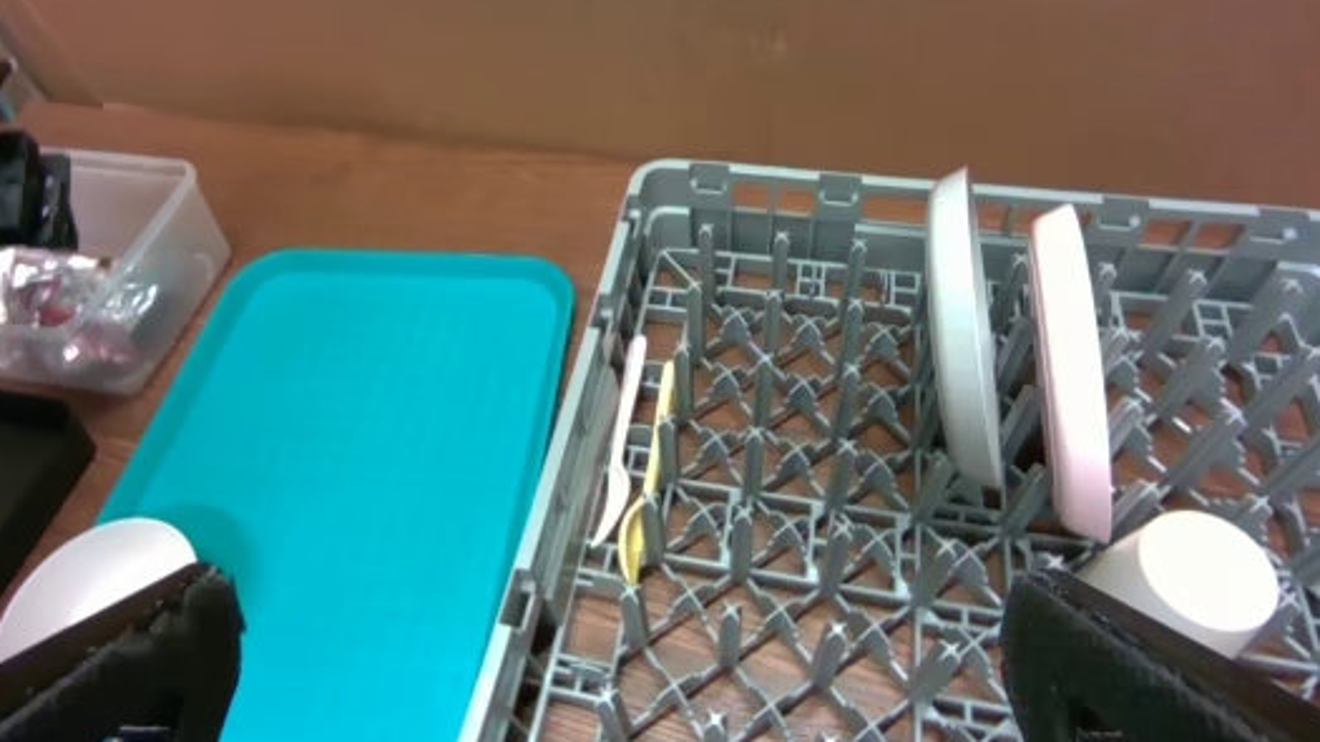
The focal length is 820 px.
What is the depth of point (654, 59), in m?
0.680
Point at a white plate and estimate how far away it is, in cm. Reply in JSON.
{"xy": [959, 293], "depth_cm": 39.2}
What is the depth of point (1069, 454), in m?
0.375
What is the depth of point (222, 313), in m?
0.678
